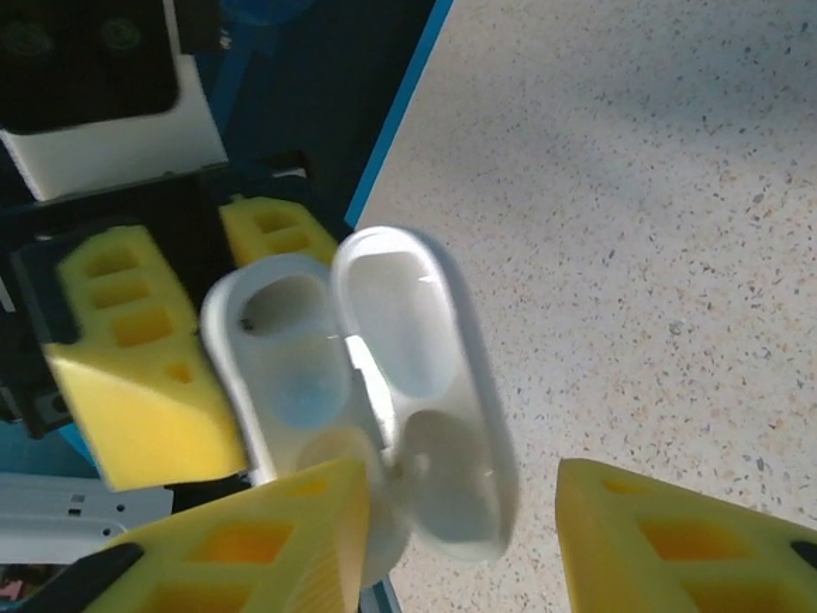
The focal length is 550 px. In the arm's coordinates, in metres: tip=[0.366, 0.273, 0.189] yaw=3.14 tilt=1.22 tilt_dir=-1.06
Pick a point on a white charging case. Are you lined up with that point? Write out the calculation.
White charging case: at (289, 327)
Spot straight below the gripper: (460, 485)
Offset right in the picture ≈ -0.015 m
Offset up in the picture ≈ 0.027 m
Picture right, in the arm's axes = (cos(yaw), sin(yaw)) = (cos(3.14), sin(3.14)) = (-1.000, 0.002)
Picture up, in the arm's axes = (-sin(yaw), cos(yaw)) = (-0.002, -1.000)
Move = offset right · picture right + offset up · picture up = -0.015 · (-1.000, 0.002) + 0.027 · (-0.002, -1.000) = (0.015, -0.027) m
New position = tip + move = (0.366, 0.273) + (0.015, -0.027) = (0.381, 0.246) m
Distance to move = √(0.015² + (-0.027)²) = 0.031 m
Lined up (within 0.02 m)? 0.031 ≥ 0.02, so no
